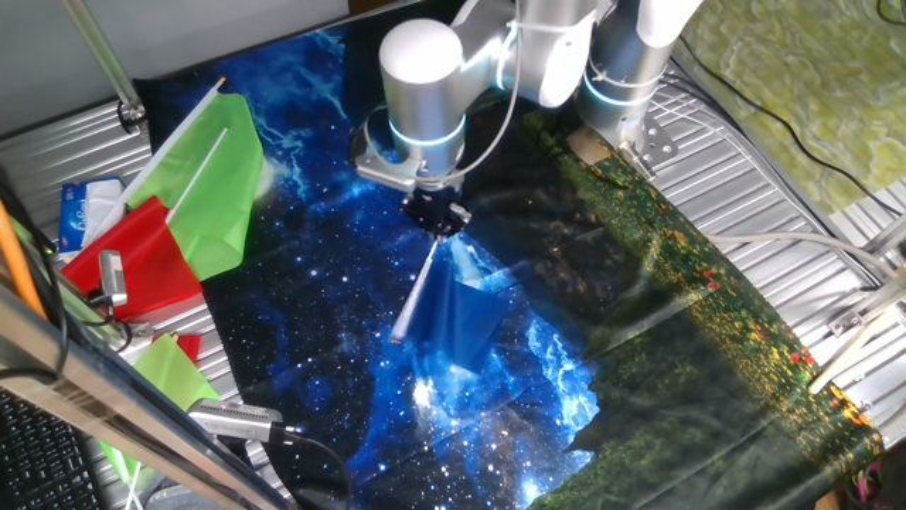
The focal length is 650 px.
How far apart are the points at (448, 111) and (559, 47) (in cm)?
14.9
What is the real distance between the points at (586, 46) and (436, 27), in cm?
18.9
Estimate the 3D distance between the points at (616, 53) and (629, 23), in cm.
5.9
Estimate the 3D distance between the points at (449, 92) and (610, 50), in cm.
36.4
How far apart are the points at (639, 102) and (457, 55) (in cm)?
46.4
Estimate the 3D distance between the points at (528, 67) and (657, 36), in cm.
27.6
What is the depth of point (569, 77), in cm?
78.0
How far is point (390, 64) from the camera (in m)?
0.725
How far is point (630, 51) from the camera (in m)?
0.979
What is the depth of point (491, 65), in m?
0.790
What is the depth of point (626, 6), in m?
0.925
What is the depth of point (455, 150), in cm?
86.6
